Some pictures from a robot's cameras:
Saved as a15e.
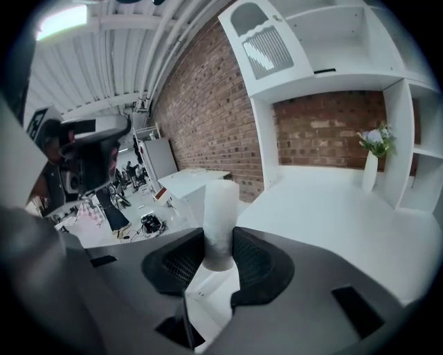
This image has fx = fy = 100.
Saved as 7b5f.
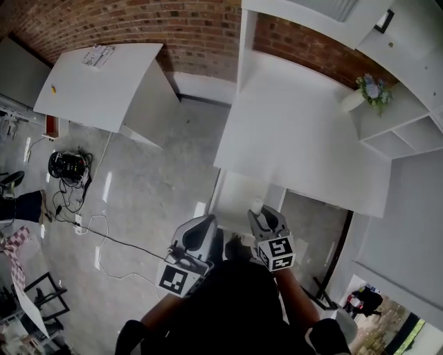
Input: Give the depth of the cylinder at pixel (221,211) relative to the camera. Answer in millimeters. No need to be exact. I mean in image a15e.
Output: 93
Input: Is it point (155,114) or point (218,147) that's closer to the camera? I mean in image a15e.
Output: point (218,147)
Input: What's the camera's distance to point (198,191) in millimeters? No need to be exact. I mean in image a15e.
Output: 896
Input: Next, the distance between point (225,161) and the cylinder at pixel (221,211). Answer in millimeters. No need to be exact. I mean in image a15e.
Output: 1072
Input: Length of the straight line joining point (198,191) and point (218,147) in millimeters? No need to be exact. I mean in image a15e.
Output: 537
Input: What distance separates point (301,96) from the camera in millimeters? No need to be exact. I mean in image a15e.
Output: 417
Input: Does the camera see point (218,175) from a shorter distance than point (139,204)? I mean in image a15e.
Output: yes
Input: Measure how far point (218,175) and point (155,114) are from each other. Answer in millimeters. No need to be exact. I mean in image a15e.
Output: 2645
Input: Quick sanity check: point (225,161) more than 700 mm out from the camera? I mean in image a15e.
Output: yes
